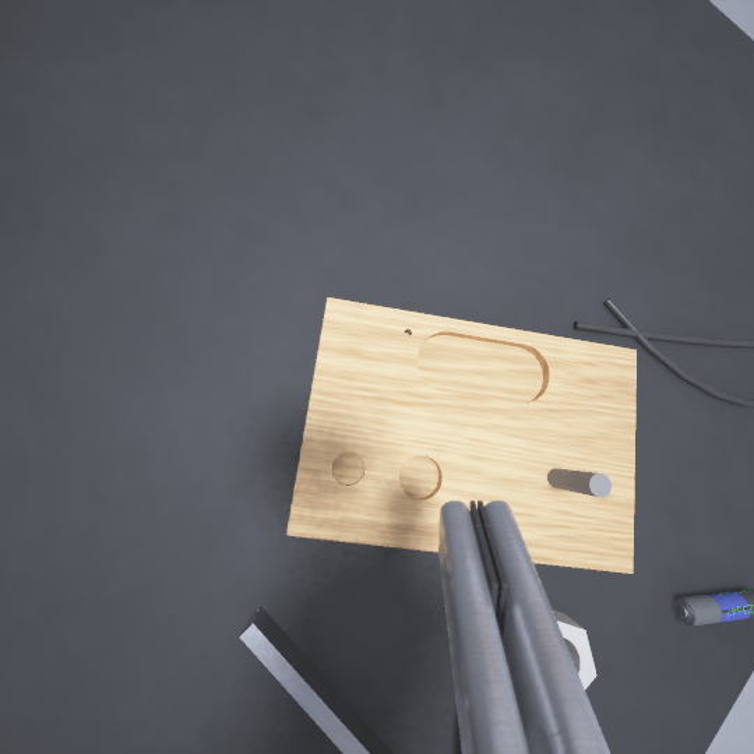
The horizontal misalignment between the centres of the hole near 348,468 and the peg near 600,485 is 0.118 metres.
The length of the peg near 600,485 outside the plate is 0.039 metres.
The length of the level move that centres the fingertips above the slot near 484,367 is 0.081 metres.
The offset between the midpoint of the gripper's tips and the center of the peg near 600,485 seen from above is 0.082 metres.
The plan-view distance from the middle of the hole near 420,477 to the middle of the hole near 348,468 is 0.040 metres.
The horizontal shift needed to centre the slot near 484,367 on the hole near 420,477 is 0.073 metres.
